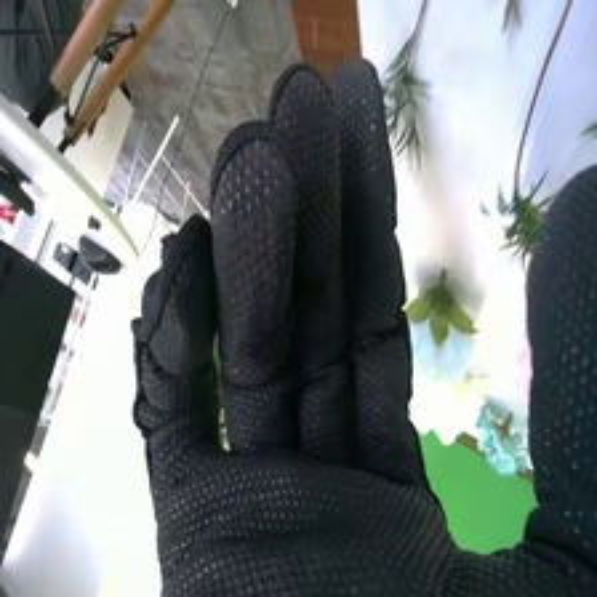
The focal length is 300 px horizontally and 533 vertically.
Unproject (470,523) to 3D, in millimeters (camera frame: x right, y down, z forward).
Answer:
(614, 465, 1086)

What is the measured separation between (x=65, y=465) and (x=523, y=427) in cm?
349.7

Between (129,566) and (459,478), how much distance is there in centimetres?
266.9

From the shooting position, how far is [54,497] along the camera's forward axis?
8.796 feet

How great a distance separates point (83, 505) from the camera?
259.8 cm

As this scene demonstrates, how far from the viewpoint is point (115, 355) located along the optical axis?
2.85m

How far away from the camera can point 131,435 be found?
103.71 inches

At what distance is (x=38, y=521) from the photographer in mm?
2671

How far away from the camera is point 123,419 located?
2.69m

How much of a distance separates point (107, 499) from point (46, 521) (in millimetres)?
623

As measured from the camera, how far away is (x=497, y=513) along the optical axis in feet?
3.46

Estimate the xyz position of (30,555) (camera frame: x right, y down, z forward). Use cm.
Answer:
(-236.4, 127.4, 261.6)

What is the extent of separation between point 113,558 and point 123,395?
75.9 centimetres

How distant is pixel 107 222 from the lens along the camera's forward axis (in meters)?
0.54

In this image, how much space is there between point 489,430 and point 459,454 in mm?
1020

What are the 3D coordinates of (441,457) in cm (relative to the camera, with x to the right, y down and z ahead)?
(55.4, 35.8, 118.8)

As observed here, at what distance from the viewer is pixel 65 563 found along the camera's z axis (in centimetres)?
251.9
